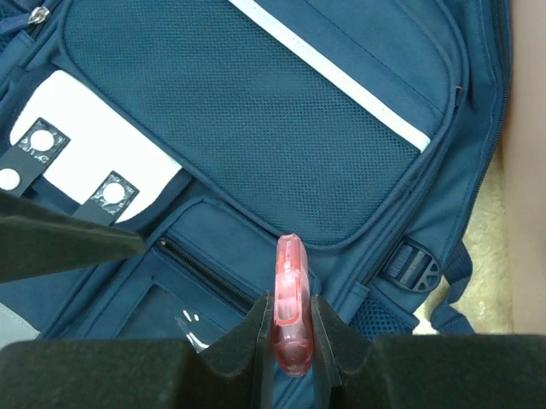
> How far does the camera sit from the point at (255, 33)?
It's about 23.1 cm away.
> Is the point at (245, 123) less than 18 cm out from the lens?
no
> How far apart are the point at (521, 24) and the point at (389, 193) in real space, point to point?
Around 12.8 cm, point to point.
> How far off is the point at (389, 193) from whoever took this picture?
Somewhere near 22.4 cm.
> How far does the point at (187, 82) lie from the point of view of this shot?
24.1 cm from the camera.
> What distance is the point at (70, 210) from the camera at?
Depth: 26.3 cm.
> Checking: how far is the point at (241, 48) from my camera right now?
The point at (241, 48) sits about 23.3 cm away.
